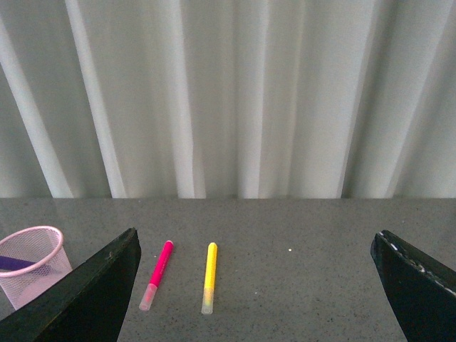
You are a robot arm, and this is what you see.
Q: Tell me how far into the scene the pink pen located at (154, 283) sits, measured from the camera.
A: approximately 17.1 inches
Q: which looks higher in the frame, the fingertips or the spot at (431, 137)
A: the spot at (431, 137)
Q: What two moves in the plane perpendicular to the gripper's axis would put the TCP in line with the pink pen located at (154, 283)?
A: 4.8 inches to the left; 11.5 inches down
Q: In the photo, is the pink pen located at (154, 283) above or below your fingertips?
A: below
